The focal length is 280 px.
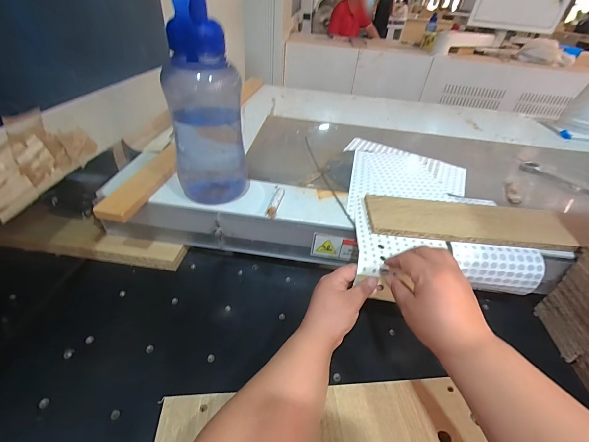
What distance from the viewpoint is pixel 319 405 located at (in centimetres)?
28.2

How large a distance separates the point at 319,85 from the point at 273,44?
445 millimetres

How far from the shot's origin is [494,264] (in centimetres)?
41.5

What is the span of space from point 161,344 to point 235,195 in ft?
0.815

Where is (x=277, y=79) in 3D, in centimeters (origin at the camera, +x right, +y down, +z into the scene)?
(-11.7, -95.6, 191.4)

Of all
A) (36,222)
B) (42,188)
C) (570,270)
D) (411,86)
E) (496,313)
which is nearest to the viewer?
(42,188)

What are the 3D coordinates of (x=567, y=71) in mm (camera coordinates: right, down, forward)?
(1702, -930, 1769)

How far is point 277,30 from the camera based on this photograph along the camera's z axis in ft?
5.765

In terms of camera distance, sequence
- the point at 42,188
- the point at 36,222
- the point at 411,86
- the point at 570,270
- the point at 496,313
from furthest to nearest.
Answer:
the point at 411,86 → the point at 36,222 → the point at 496,313 → the point at 570,270 → the point at 42,188

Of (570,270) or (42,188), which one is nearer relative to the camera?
(42,188)

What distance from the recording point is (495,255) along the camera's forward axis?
41.7cm

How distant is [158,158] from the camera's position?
536 mm

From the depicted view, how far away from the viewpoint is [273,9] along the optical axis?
1675 millimetres

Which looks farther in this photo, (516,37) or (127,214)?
(516,37)

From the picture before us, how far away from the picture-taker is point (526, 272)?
16.32 inches

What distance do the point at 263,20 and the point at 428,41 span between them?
1319mm

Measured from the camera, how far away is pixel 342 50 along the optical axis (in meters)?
1.914

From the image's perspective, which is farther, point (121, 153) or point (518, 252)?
point (121, 153)

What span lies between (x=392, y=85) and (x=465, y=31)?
31.70 inches

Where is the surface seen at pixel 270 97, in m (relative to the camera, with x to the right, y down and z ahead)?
(-0.074, -0.383, 0.882)

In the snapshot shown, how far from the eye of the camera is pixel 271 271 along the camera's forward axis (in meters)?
0.502

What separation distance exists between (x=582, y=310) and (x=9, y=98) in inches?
30.80

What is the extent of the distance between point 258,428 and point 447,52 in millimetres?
2374
